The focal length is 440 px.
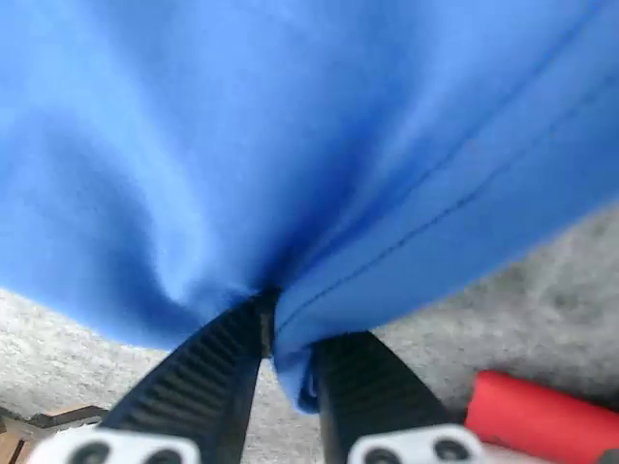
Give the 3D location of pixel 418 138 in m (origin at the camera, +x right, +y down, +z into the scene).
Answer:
(0.020, -0.017, 0.079)

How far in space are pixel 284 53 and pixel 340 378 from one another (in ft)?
0.219

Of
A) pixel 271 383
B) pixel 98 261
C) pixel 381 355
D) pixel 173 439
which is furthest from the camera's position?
pixel 271 383

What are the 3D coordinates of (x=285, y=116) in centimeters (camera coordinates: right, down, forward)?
(-0.5, -2.2, 8.2)

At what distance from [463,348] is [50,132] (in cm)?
11.4

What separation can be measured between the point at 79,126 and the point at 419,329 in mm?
95

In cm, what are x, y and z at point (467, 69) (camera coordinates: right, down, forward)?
(2.5, -2.6, 7.0)

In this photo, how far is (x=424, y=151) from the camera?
8.0cm

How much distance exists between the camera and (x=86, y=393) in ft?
0.647

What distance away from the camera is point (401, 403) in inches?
3.42

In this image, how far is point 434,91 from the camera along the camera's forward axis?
0.074m

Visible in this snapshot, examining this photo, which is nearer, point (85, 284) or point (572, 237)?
point (572, 237)

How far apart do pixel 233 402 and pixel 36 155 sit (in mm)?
72

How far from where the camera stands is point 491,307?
104mm

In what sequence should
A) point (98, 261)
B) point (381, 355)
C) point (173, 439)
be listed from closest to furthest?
point (173, 439) < point (381, 355) < point (98, 261)

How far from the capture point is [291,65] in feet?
0.249

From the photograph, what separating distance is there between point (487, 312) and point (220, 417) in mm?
66

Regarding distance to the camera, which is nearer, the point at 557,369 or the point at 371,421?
the point at 371,421

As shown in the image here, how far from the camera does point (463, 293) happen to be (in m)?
0.103

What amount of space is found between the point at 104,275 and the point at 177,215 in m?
0.035

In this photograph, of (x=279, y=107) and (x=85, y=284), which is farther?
(x=85, y=284)

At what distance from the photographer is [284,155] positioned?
87mm

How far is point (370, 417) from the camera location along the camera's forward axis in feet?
0.276
